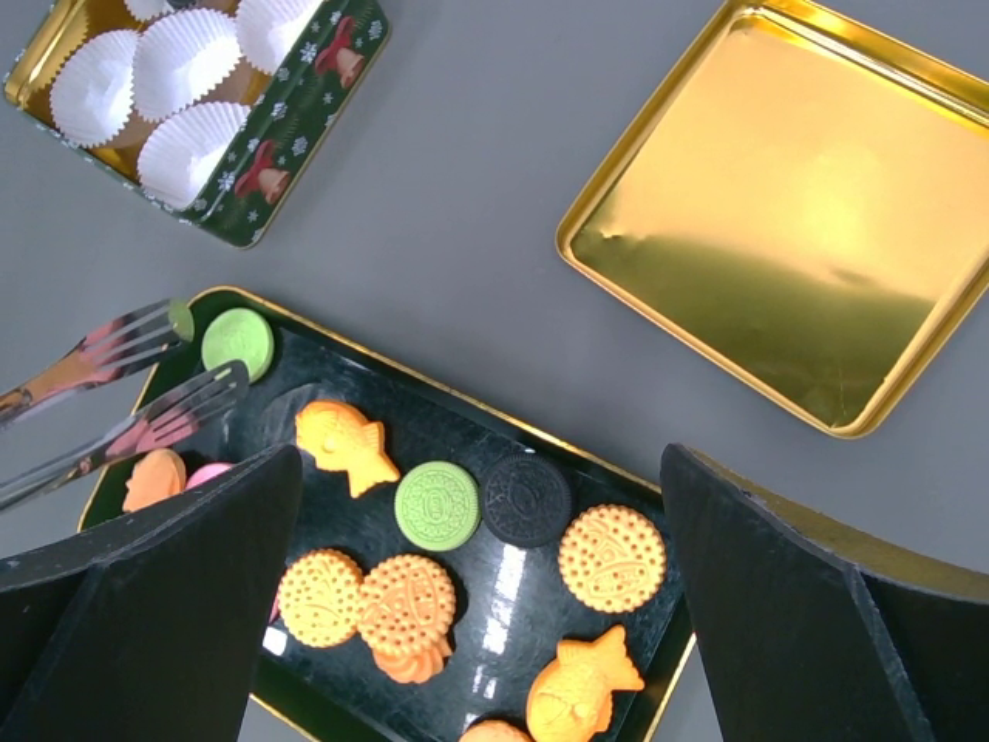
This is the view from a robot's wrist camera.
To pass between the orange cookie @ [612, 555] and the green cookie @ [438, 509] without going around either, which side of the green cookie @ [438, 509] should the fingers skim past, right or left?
Right
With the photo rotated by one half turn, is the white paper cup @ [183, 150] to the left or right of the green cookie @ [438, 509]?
Right
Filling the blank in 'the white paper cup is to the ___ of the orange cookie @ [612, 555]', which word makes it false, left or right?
Right
